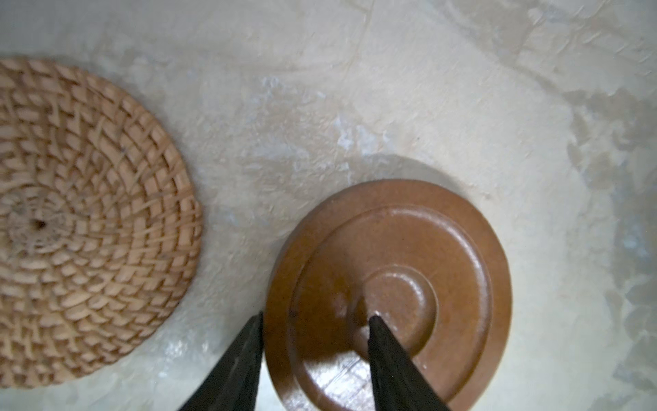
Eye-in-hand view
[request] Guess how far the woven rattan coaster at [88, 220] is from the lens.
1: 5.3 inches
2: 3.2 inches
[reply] 2
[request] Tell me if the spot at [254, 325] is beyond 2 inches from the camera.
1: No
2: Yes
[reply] 2
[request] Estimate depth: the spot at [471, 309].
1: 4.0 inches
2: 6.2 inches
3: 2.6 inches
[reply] 1
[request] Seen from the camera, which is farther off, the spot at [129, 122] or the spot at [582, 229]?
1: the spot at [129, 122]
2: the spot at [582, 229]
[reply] 2
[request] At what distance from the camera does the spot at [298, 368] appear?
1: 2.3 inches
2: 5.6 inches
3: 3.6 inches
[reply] 3
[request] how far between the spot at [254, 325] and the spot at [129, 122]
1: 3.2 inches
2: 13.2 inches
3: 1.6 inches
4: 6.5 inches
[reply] 1
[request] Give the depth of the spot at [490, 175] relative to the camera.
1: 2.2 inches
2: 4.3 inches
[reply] 2
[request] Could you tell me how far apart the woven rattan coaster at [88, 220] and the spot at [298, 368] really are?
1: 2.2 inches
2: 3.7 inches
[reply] 2
